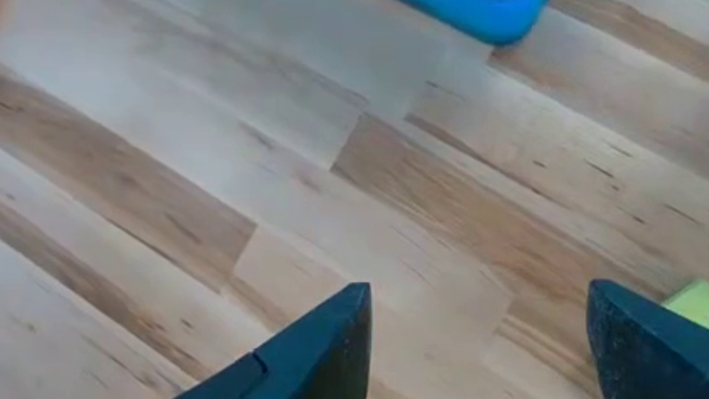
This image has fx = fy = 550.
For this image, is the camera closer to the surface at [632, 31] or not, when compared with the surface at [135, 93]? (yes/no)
Yes.
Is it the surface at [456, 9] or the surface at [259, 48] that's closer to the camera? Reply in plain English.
The surface at [456, 9] is nearer the lens.
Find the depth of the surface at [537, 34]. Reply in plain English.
Its depth is about 28.0 cm.
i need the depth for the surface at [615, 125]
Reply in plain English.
Close to 26.3 cm.
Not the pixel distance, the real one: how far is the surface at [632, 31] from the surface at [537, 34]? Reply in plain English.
The distance is about 4.8 cm.
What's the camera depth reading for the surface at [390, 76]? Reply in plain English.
It's 29.8 cm away.
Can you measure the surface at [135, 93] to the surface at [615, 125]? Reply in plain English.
I'd say 26.9 cm.
